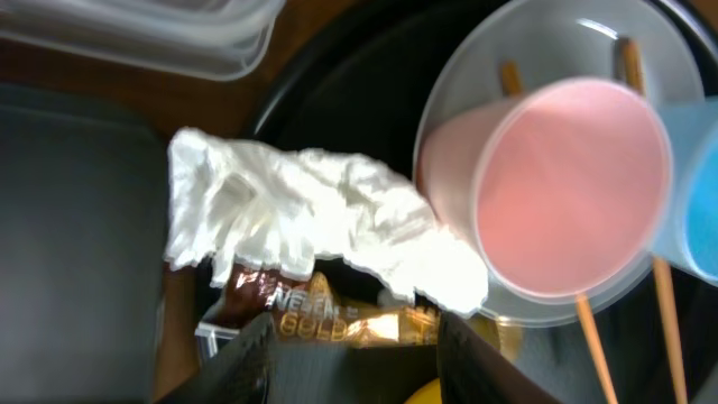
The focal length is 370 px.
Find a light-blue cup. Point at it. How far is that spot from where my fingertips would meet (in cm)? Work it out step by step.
Where the fingertips would meet: pixel (356, 332), depth ≈ 9.5 cm
Light-blue cup: pixel (687, 239), depth ≈ 14.0 cm
Forward = object depth − fingertip depth = 14.0 − 9.5 = 4.5 cm
Right of the fingertips ≈ 12.8 cm
Down from the fingertips ≈ -1.9 cm
Distance = √(forward² + right² + down²) = √(4.5² + 12.8² + (-1.9)²) = 13.7 cm
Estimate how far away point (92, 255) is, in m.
0.18
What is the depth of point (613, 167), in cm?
13.6
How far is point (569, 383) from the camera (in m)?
0.27
